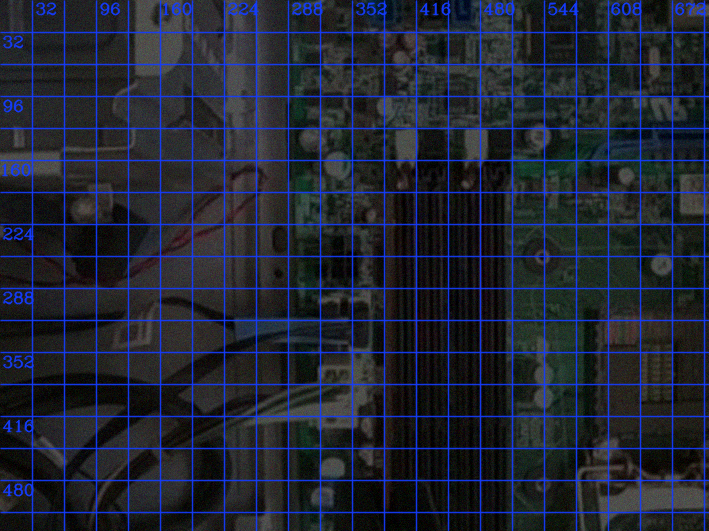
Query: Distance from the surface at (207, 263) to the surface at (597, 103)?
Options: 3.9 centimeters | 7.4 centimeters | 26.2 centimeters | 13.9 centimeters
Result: 13.9 centimeters
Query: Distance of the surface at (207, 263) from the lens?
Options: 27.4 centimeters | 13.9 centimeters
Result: 27.4 centimeters
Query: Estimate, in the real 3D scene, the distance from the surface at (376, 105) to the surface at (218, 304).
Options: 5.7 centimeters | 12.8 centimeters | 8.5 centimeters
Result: 8.5 centimeters
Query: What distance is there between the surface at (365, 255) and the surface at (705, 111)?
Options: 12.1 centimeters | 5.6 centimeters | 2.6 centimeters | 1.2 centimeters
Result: 12.1 centimeters
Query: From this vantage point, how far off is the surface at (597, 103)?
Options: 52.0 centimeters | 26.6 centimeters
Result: 26.6 centimeters
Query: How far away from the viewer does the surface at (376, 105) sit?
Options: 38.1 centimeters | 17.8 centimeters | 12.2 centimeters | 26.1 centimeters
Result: 26.1 centimeters
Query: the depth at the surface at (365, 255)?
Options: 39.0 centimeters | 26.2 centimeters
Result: 26.2 centimeters
